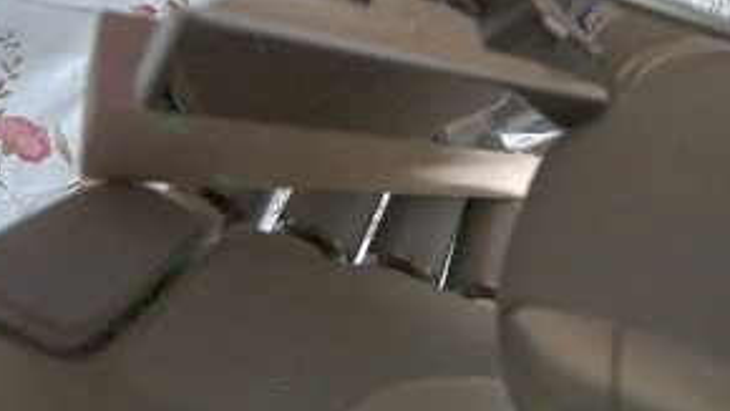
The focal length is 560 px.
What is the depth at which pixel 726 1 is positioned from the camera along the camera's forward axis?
24.75 inches

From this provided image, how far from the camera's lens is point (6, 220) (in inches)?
19.32

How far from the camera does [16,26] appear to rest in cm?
44.1

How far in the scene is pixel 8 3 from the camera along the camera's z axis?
1.428 ft
